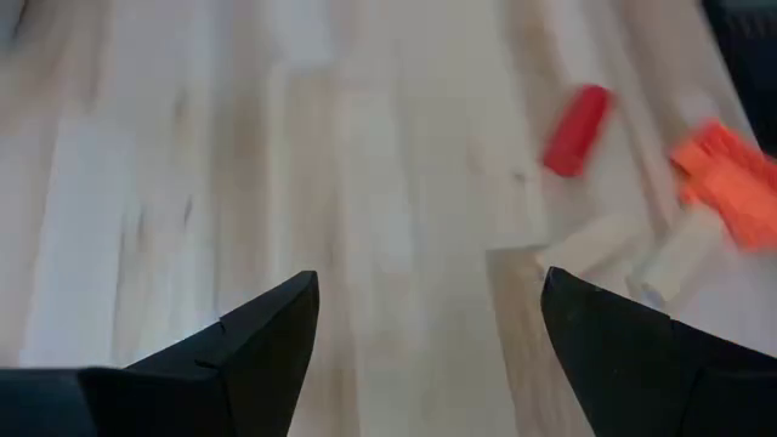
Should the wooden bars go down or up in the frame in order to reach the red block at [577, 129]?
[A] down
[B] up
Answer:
[B] up
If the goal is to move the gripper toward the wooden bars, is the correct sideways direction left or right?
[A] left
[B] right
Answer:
[B] right
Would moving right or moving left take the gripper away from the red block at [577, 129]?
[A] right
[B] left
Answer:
[B] left
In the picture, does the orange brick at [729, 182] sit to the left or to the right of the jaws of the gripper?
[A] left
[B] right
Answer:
[B] right
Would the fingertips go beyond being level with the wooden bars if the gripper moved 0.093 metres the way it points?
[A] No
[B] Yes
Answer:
[A] No
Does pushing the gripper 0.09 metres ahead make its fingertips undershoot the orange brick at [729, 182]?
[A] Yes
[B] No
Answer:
[A] Yes
